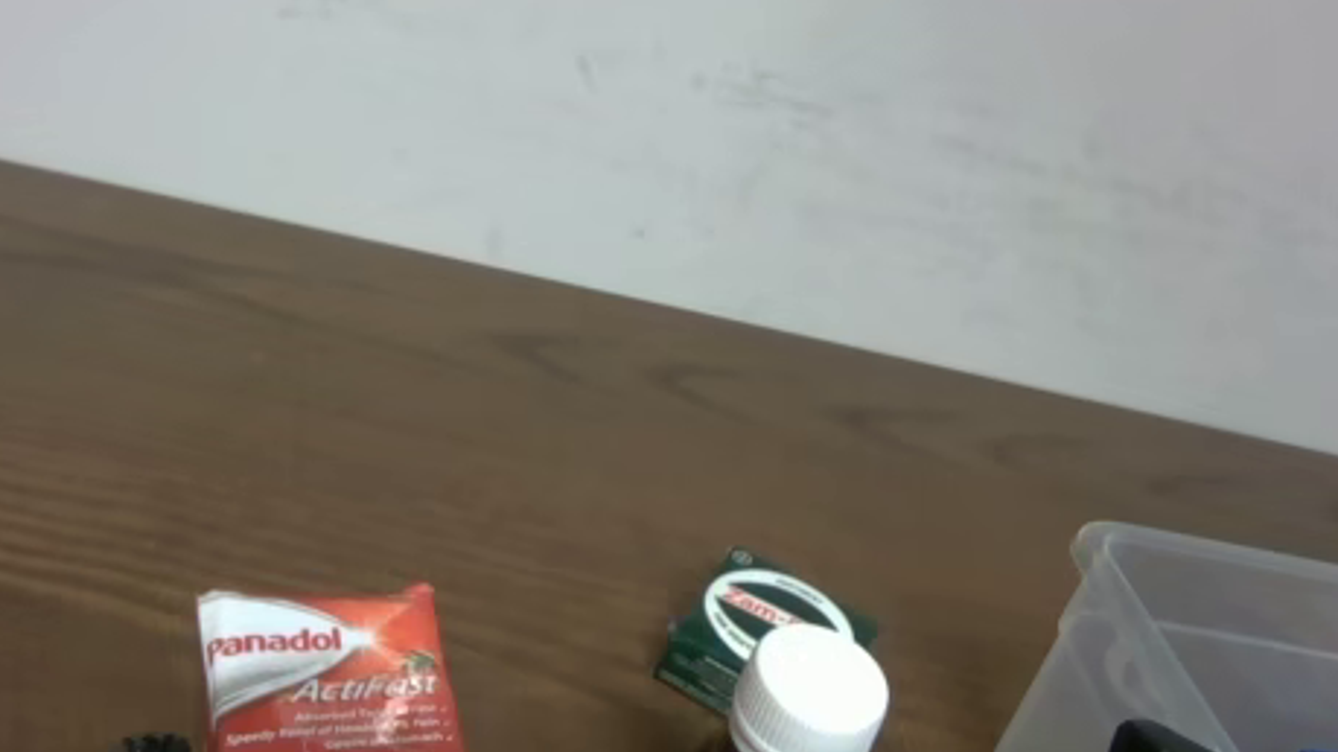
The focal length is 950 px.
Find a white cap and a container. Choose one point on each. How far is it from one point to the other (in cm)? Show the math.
White cap: pixel (811, 686), depth ~ 19.5 cm
Container: pixel (1278, 654), depth ~ 31.3 cm
Difference in the image plane ~ 18.0 cm
Depth difference = 31.3 - 19.5 = 11.8 cm
Distance = sqrt(difference in the image plane**2 + depth difference**2) = sqrt(18.0**2 + 11.8**2) = 21.5 cm
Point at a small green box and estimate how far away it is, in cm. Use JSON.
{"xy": [759, 598], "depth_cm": 34.9}
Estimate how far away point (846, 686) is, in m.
0.20
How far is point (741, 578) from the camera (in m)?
0.36
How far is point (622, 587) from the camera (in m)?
0.38
